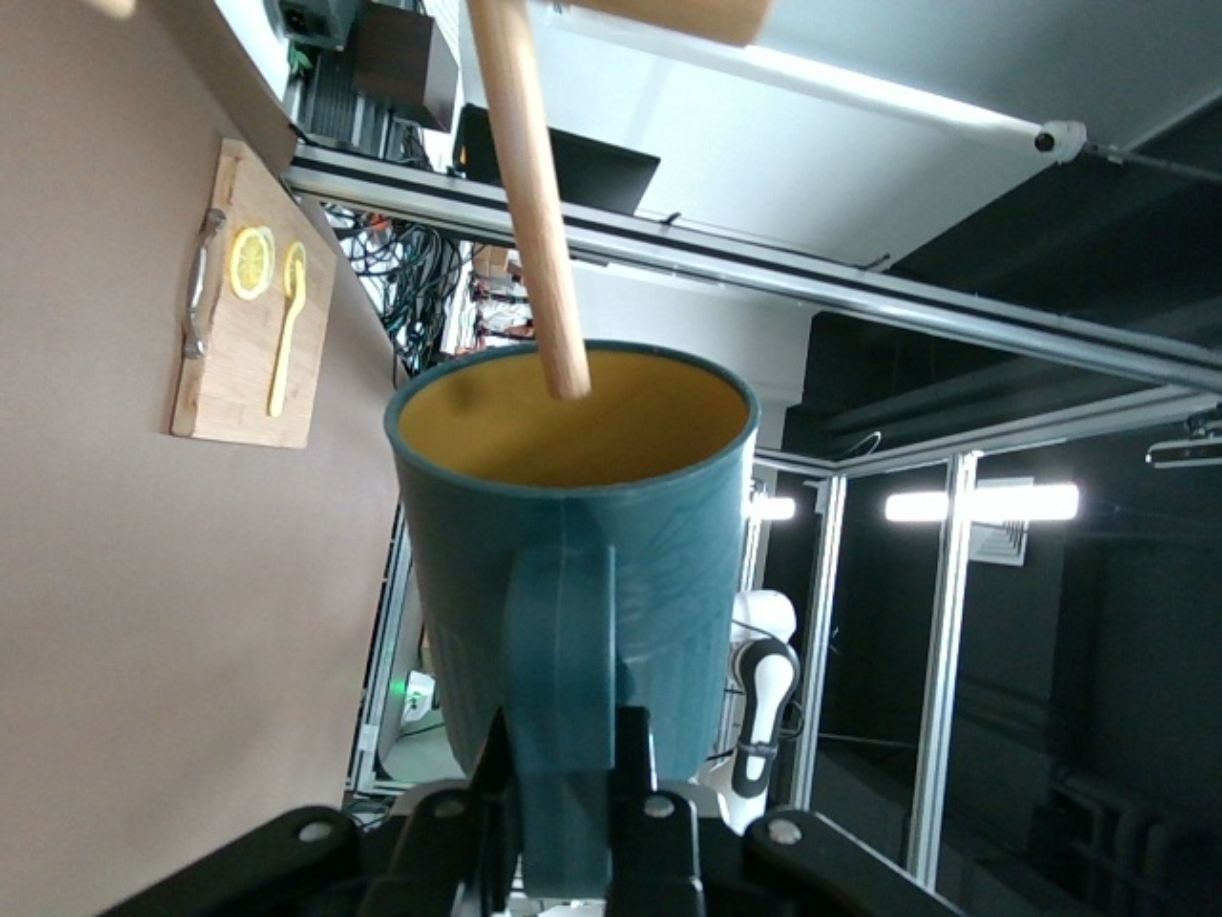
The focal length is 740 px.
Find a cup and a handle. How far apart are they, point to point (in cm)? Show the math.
Cup: at (575, 526), depth ~ 12.2 cm
Handle: at (537, 195), depth ~ 13.6 cm
Offset in the image plane ~ 6.0 cm
Depth offset = 13.6 - 12.2 = 1.4 cm
Distance = sqrt(offset in the image plane**2 + depth offset**2) = sqrt(6.0**2 + 1.4**2) = 6.2 cm
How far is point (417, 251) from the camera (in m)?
1.324
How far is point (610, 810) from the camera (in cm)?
11.7
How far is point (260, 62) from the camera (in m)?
0.624
